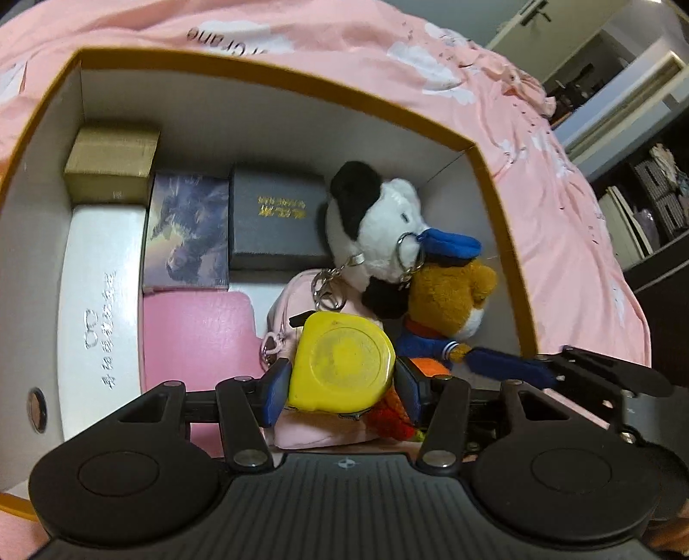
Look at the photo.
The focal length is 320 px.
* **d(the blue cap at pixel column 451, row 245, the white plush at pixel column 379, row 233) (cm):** 4.7
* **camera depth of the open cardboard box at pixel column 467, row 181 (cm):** 24.5
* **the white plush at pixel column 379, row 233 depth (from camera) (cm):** 20.2
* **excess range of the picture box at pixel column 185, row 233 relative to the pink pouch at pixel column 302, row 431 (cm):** 2.5
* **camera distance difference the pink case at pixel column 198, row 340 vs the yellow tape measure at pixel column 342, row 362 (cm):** 3.1
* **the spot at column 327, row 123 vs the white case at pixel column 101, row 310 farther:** spot at column 327, row 123
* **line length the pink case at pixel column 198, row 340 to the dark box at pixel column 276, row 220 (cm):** 9.6
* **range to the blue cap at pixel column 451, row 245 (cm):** 20.0
